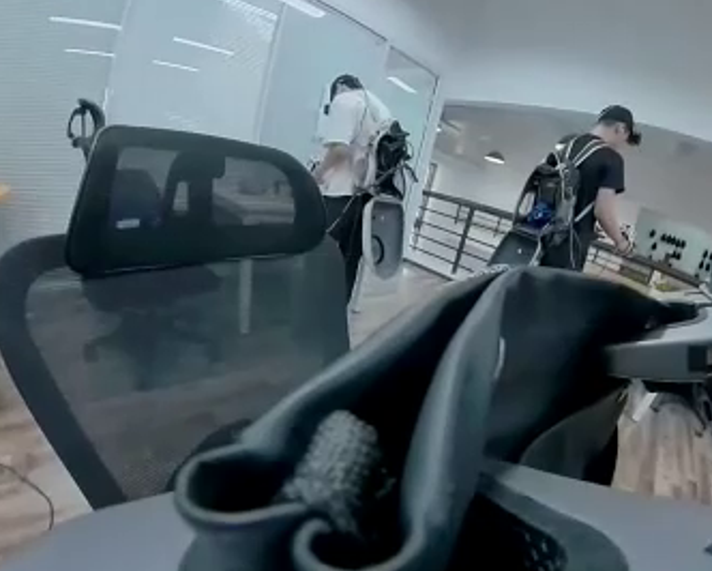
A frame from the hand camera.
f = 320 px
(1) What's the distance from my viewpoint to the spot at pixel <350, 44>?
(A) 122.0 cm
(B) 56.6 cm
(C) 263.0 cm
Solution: (C) 263.0 cm
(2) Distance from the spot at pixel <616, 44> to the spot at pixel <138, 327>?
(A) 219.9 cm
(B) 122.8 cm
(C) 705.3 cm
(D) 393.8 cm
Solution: (D) 393.8 cm
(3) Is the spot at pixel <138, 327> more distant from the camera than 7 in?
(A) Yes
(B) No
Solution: (A) Yes
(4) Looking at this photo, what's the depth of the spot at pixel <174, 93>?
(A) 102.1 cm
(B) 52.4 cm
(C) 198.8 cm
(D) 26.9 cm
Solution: (C) 198.8 cm
